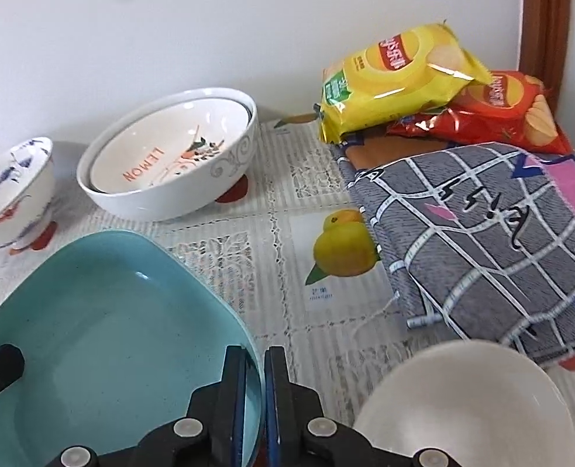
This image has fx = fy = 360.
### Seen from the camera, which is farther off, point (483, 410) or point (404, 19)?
point (404, 19)

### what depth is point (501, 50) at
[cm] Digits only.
42.4

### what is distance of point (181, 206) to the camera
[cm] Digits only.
30.9

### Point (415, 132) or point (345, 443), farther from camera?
point (415, 132)

